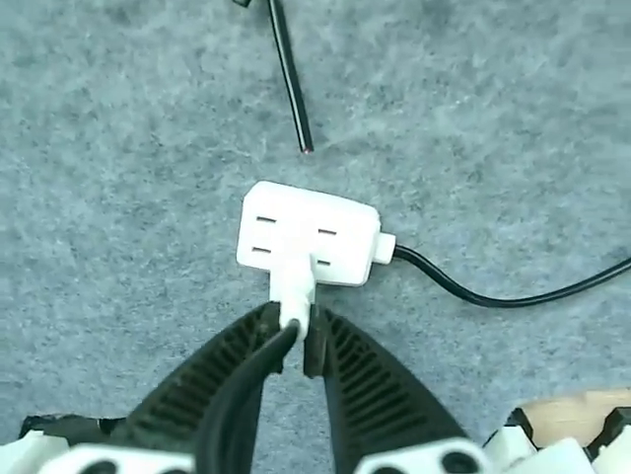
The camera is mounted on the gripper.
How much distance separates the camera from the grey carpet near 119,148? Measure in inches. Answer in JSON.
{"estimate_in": 6.6}
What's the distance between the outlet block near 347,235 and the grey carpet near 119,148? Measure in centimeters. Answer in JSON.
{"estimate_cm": 9.2}
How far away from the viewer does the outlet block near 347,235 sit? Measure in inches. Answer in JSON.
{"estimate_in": 6.1}
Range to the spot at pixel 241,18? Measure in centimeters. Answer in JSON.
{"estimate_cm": 14.9}
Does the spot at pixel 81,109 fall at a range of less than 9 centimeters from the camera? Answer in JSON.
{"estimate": false}
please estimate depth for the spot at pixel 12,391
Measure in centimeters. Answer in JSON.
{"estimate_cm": 21.4}
